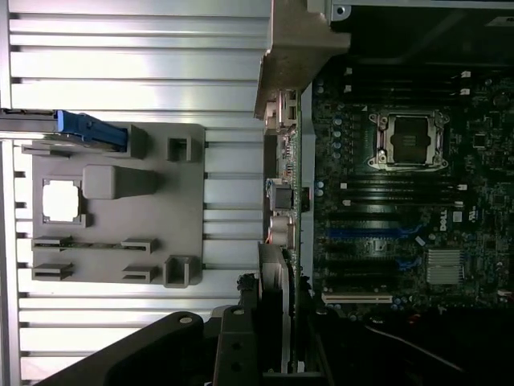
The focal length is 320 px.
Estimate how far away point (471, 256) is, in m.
0.40
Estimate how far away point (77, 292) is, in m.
0.42
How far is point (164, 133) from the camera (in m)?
0.40
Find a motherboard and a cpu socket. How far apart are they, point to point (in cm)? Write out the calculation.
Motherboard: pixel (413, 192), depth: about 39.3 cm
Cpu socket: pixel (409, 136), depth: about 38.7 cm
Difference in the image plane: about 7.0 cm
Depth difference = 39.3 - 38.7 = 0.6 cm
Straight-line distance = sqrt(difference in the image plane^2 + depth difference^2) = sqrt(7.0^2 + 0.6^2) = 7.0 cm
